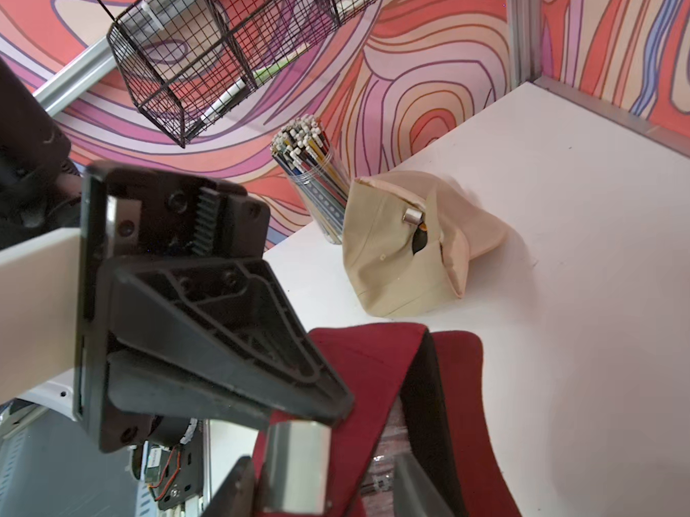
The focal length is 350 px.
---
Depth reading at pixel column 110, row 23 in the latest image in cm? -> 44.9
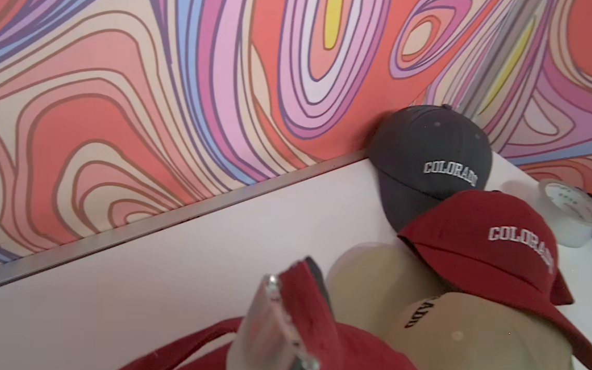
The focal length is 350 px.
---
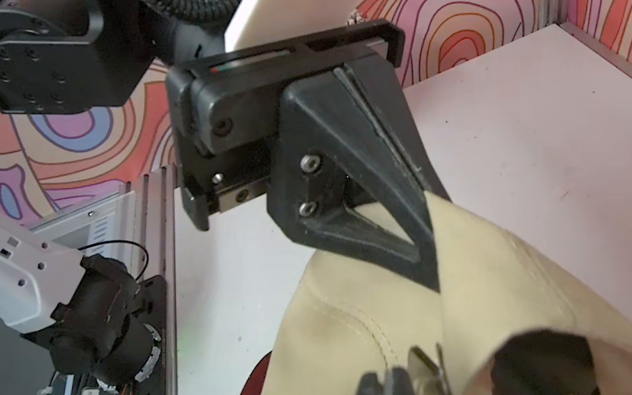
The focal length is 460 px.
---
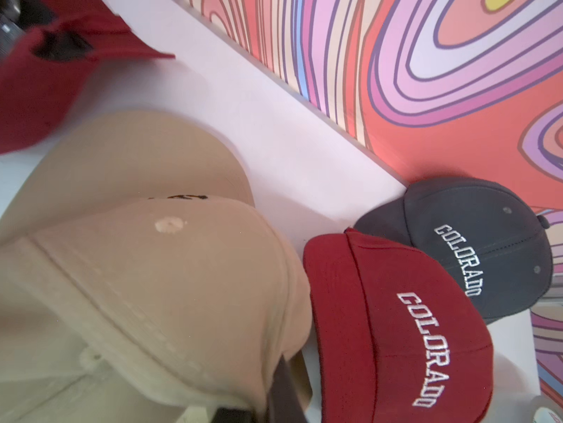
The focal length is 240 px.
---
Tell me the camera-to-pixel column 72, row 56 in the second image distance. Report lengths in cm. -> 28.2
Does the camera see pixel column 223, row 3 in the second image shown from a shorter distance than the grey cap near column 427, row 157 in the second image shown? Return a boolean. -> True
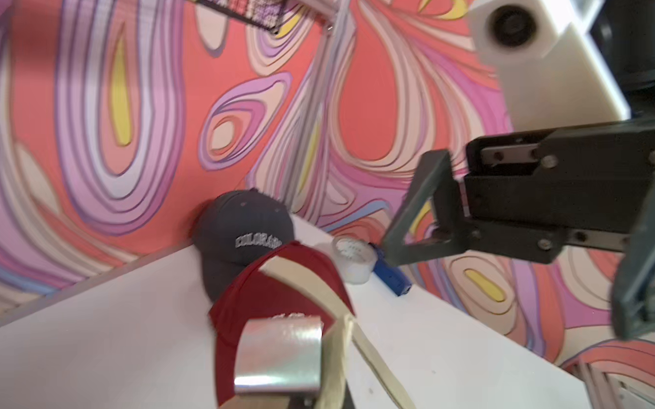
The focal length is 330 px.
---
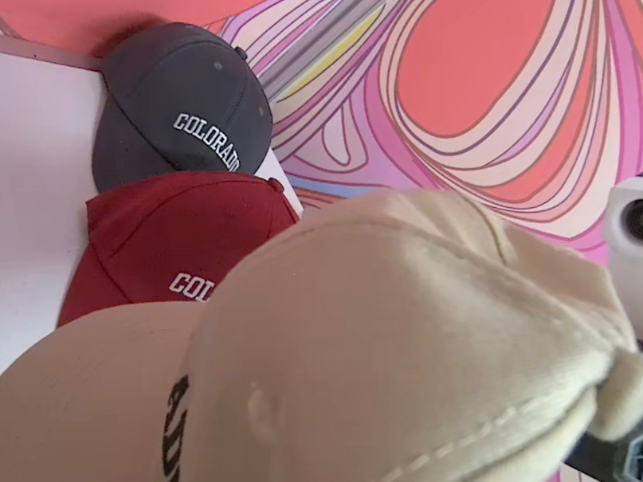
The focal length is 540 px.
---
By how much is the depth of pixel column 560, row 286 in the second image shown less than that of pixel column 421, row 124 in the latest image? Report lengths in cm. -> 31.2
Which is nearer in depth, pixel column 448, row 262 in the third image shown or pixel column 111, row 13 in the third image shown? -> pixel column 448, row 262 in the third image shown
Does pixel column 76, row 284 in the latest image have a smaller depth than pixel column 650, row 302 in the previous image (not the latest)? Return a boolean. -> False
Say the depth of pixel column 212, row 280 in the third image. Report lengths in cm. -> 63.3
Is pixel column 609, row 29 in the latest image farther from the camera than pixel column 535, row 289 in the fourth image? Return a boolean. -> True
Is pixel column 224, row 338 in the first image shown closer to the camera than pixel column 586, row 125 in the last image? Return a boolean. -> True
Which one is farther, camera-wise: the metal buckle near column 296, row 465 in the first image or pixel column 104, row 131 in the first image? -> pixel column 104, row 131 in the first image
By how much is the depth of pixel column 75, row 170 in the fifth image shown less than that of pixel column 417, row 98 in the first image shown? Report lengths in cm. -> 23.5
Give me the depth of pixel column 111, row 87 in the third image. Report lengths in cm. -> 25.0
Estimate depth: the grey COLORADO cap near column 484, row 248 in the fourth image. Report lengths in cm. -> 27.4
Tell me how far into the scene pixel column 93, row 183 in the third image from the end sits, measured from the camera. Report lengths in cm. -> 18.8
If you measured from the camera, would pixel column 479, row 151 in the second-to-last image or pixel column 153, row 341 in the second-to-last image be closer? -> pixel column 479, row 151 in the second-to-last image
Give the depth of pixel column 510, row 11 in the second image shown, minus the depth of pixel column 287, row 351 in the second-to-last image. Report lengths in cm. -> 59.7
